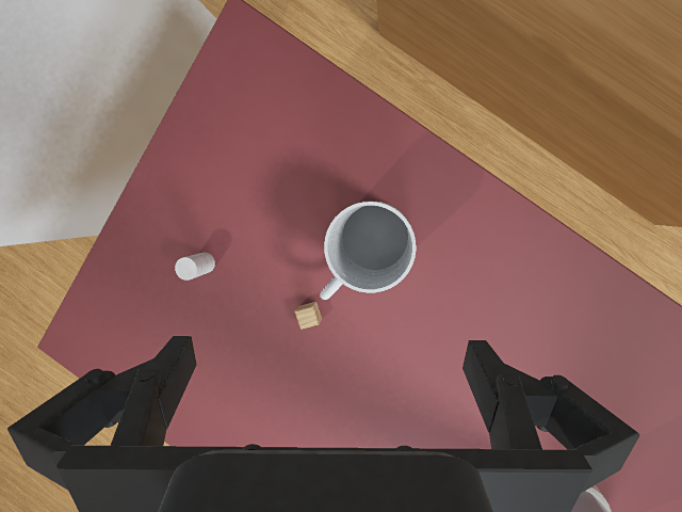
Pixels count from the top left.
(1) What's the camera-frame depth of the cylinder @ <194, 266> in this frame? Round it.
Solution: ~43 cm.
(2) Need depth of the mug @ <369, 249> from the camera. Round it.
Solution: ~45 cm.
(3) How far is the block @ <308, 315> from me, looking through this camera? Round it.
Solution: ~45 cm.
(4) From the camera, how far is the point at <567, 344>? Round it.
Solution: ~44 cm.
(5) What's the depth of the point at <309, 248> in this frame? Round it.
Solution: ~46 cm.
